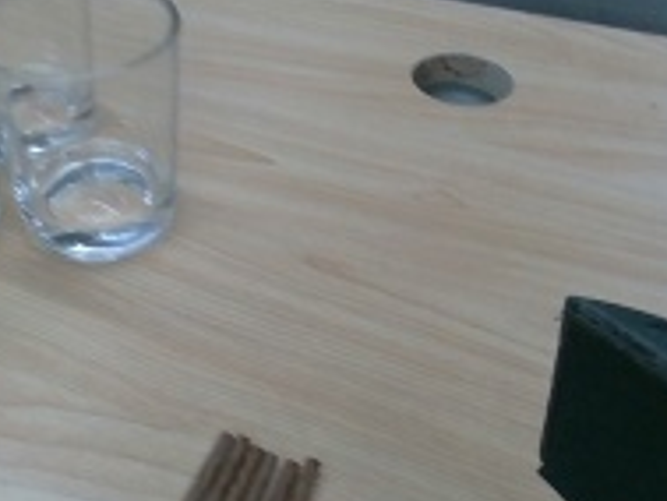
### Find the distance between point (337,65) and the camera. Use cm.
41.0

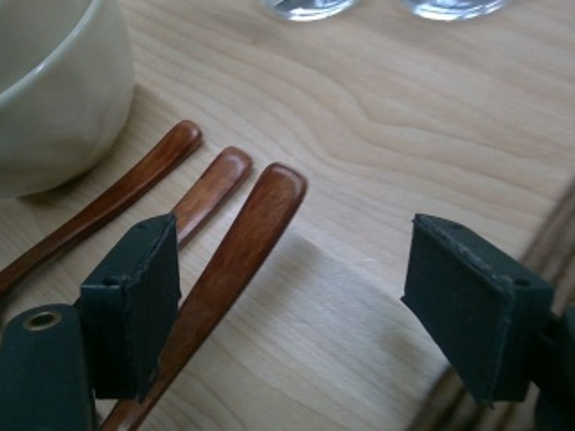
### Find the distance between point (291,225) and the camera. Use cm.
15.1

